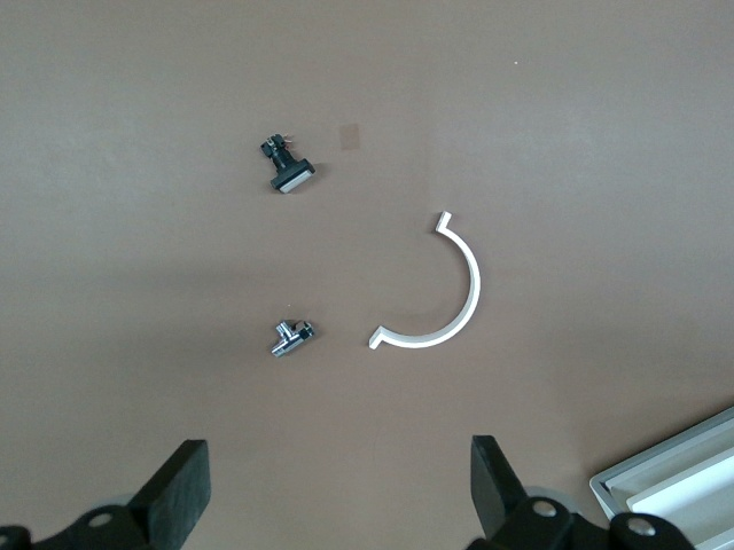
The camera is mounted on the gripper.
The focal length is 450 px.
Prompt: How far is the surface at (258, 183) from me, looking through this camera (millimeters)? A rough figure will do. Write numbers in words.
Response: five hundred fifty-one millimetres

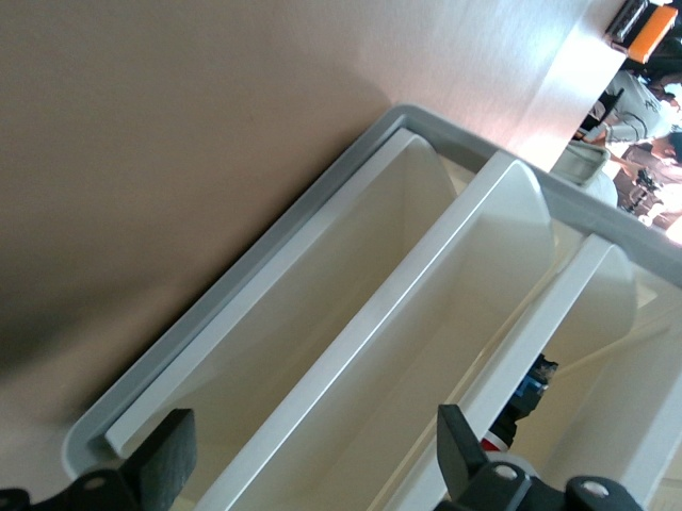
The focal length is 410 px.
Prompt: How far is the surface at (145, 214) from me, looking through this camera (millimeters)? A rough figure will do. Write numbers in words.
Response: one hundred sixty-seven millimetres

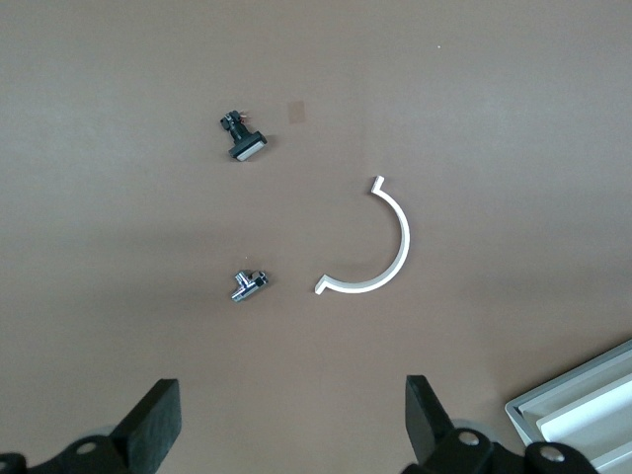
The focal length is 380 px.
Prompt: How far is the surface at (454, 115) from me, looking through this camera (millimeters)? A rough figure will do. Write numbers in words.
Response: five hundred forty millimetres

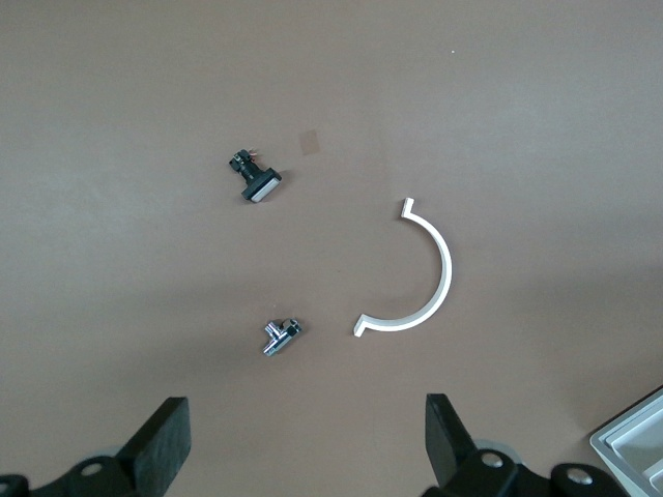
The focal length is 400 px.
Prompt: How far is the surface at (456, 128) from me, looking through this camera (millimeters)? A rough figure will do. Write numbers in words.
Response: five hundred eighteen millimetres

